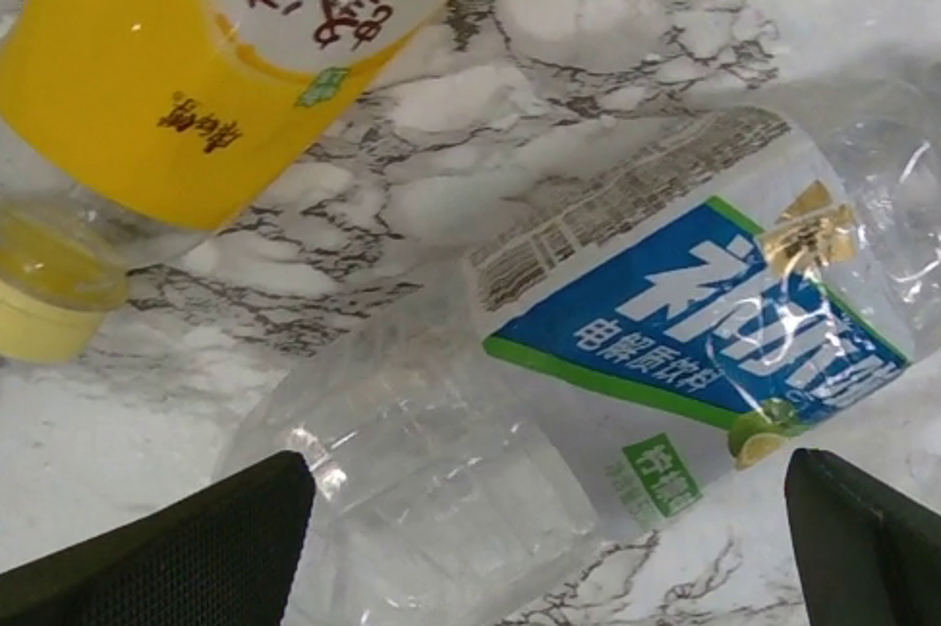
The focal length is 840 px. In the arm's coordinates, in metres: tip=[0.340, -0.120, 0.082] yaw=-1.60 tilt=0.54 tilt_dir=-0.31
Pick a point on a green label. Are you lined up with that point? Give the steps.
Green label: at (655, 460)
Where the gripper would land: (543, 457)
Error right in the image ≈ 0.022 m
Error up in the image ≈ -0.002 m
Image right, in the arm's axes = (cos(yaw), sin(yaw)) = (cos(-1.60), sin(-1.60)) = (-0.029, -1.000)
Image up, in the arm's axes = (-sin(yaw), cos(yaw)) = (1.000, -0.029)
Move = error right · image right + error up · image up = 0.022 · (-0.029, -1.000) + (-0.002) · (1.000, -0.029) = (-0.003, -0.022) m
New position = tip + move = (0.340, -0.120) + (-0.003, -0.022) = (0.337, -0.142) m
Distance to move = √((-0.003)² + (-0.022)²) = 0.022 m
Lined up (within 0.02 m)? 0.022 ≥ 0.02, so no
